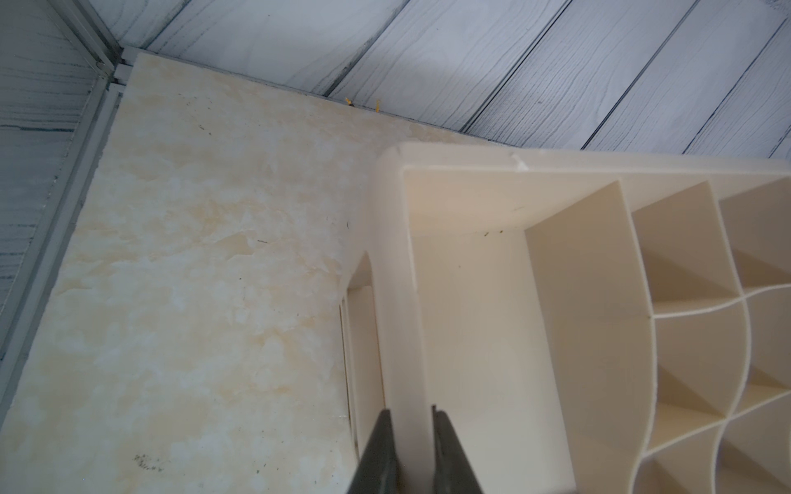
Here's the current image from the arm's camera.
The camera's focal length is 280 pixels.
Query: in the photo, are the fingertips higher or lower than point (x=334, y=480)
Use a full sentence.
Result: In the photo, the fingertips appear higher than point (x=334, y=480).
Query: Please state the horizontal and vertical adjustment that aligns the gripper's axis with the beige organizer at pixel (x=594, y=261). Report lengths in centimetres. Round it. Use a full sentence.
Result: The in-plane displacement from the gripper axis to the beige organizer at pixel (x=594, y=261) amounts to 9 centimeters to the right and 3 centimeters up.
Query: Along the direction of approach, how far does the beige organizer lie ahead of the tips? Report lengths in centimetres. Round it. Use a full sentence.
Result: To be level with the beige organizer, the gripper must still advance 6 centimeters.
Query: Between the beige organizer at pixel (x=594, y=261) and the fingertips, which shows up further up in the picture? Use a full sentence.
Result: In the picture, the beige organizer at pixel (x=594, y=261) appears further up.
